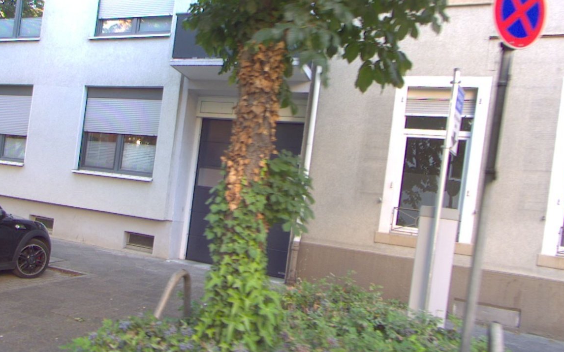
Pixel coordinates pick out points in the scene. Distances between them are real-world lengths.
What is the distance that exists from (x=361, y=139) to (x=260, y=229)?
601 cm

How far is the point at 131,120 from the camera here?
1046 cm

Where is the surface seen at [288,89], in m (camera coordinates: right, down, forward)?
(0.04, -0.57, 3.46)

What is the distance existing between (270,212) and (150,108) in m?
7.64

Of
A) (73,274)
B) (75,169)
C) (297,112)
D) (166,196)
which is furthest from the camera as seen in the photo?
(75,169)

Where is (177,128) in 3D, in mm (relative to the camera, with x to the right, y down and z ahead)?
(-2190, -973, 10057)

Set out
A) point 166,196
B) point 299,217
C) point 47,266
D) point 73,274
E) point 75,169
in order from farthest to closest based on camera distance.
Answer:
point 75,169
point 166,196
point 73,274
point 47,266
point 299,217

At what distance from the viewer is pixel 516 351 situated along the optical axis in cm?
667

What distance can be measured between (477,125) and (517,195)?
1250 millimetres

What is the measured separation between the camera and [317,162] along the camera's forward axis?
9183 mm

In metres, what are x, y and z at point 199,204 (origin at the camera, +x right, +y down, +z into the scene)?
(-1.82, 0.59, 10.45)

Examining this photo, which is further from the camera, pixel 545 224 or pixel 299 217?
pixel 545 224

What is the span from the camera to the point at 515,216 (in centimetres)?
819

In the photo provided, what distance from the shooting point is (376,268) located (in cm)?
863

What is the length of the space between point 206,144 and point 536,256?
6381 mm

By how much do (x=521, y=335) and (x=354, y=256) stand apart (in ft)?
8.82

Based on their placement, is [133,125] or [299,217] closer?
[299,217]

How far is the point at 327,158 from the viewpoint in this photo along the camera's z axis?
913cm

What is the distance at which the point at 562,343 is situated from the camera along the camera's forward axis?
765 cm

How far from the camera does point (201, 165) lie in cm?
1057

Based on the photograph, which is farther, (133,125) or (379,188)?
(133,125)

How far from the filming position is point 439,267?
585cm

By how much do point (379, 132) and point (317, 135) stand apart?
1.11 metres
